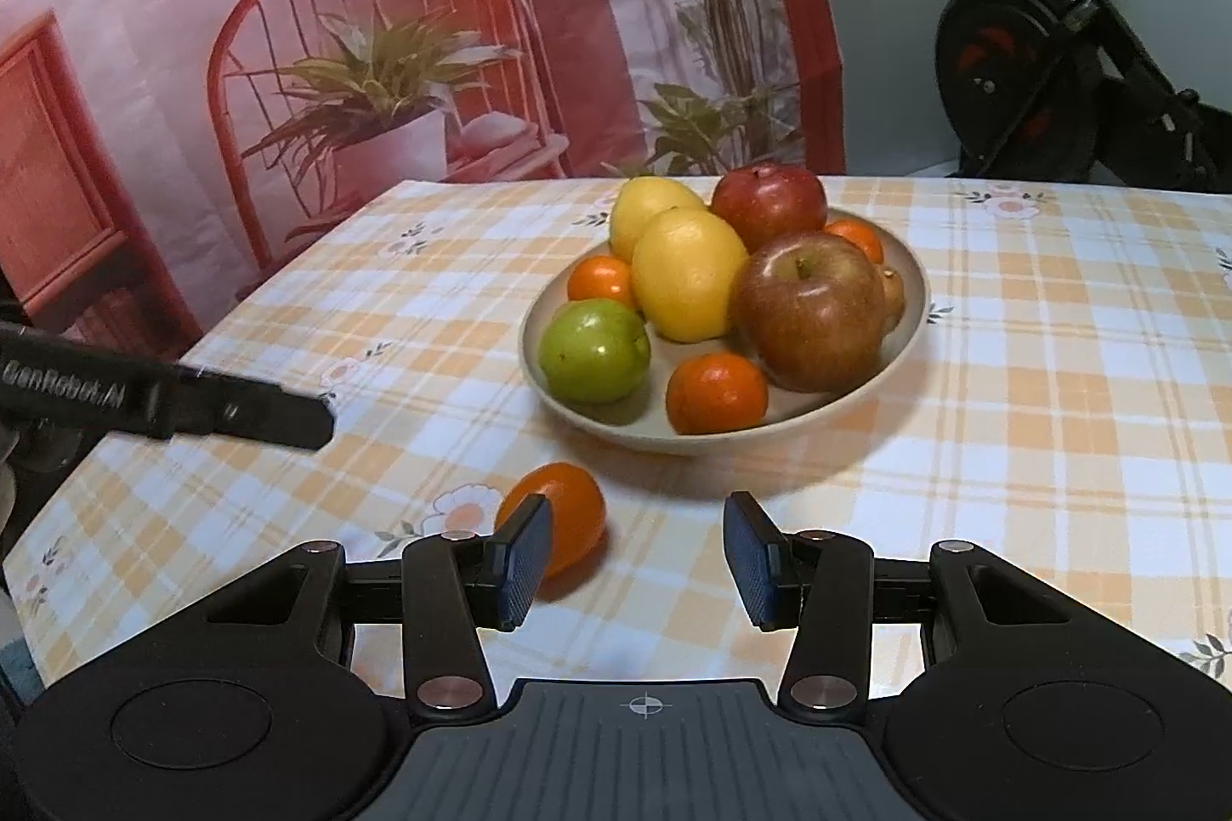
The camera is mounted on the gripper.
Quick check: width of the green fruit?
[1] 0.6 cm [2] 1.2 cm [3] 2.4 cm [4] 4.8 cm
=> [4]
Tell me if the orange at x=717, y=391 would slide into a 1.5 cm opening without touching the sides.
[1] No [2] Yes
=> [1]
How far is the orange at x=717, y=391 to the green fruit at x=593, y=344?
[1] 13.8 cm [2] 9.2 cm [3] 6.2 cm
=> [3]
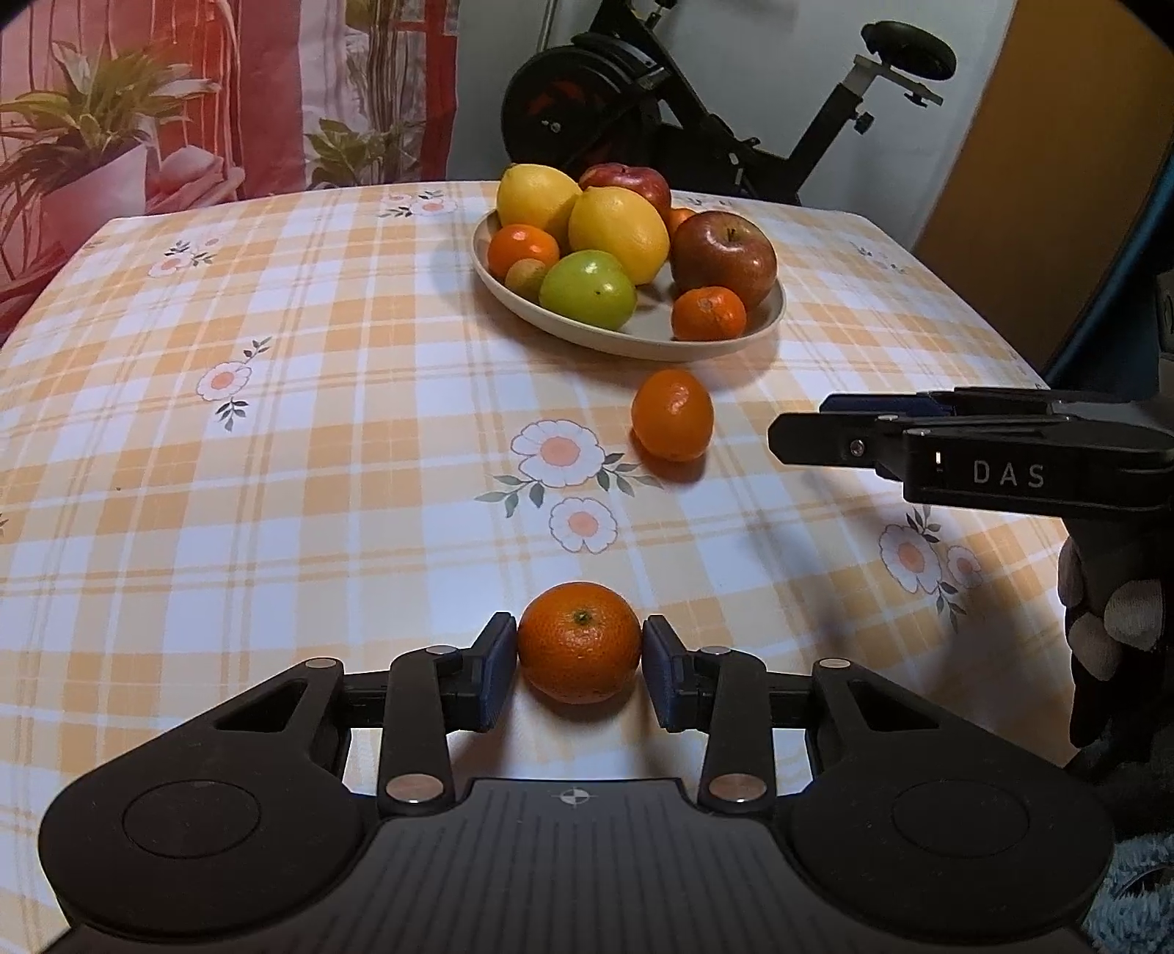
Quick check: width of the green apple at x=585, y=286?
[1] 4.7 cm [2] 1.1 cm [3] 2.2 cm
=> [1]
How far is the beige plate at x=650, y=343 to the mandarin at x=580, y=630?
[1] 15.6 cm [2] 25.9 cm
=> [1]
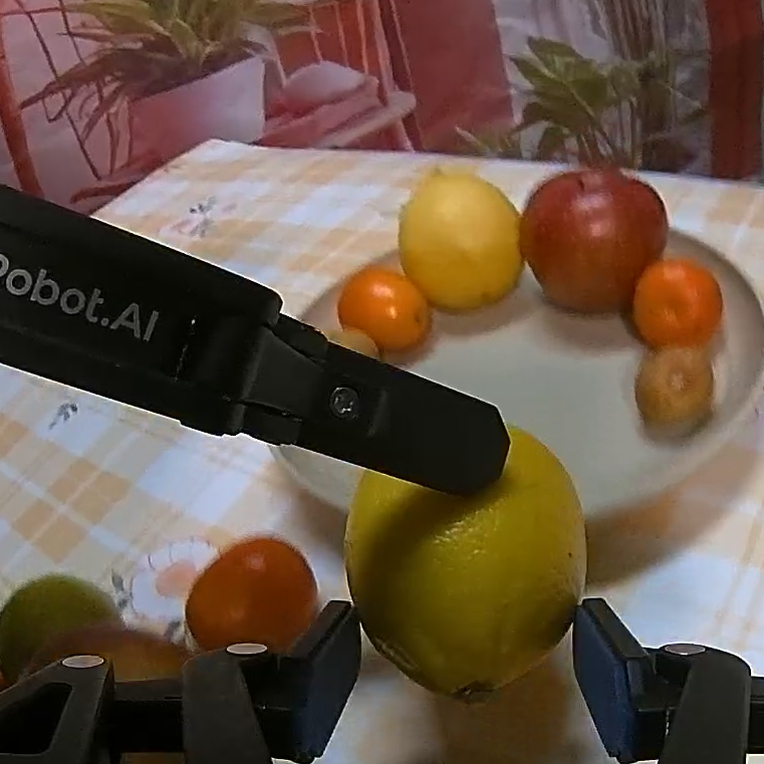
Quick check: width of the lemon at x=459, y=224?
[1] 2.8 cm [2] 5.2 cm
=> [2]
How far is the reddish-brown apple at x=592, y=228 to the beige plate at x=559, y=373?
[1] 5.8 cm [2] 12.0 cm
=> [1]
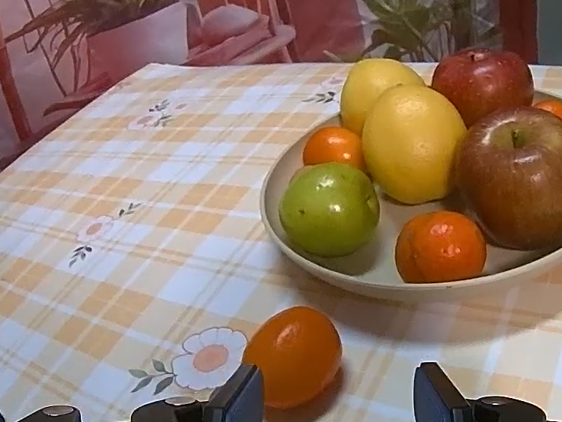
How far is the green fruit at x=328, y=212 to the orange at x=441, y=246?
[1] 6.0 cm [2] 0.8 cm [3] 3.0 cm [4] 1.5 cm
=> [1]
